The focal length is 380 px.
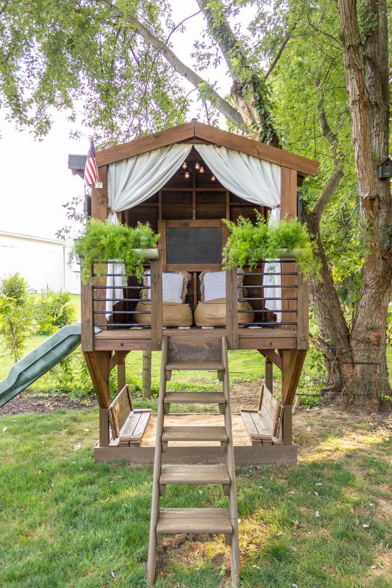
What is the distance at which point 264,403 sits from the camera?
18.7 feet

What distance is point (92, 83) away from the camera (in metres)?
8.24

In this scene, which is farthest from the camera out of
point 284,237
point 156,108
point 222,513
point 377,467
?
point 156,108

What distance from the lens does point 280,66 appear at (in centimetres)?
766

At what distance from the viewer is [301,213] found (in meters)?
6.43

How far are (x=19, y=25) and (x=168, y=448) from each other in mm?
8098

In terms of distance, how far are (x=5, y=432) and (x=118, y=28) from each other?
719 cm

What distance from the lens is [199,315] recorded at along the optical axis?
4.96 meters

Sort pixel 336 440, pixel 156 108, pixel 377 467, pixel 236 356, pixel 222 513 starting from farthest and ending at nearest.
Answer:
pixel 236 356 → pixel 156 108 → pixel 336 440 → pixel 377 467 → pixel 222 513

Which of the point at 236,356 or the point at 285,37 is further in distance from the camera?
the point at 236,356

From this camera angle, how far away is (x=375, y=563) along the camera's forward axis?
280 centimetres

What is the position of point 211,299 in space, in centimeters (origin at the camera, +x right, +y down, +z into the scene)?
(23, 8, 559)

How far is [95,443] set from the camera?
202 inches

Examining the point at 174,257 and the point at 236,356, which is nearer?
the point at 174,257

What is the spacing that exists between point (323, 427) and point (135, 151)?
15.4 ft

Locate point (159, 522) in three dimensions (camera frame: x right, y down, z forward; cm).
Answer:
(-27, 168, 281)

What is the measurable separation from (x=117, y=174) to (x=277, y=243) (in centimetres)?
207

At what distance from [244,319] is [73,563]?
317 centimetres

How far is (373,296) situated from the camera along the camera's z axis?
6.06 meters

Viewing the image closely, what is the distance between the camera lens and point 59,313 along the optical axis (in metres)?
8.53

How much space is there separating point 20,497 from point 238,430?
274 cm

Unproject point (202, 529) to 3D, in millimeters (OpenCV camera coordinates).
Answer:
(43, 1662, 2703)

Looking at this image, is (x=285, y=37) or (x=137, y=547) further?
(x=285, y=37)
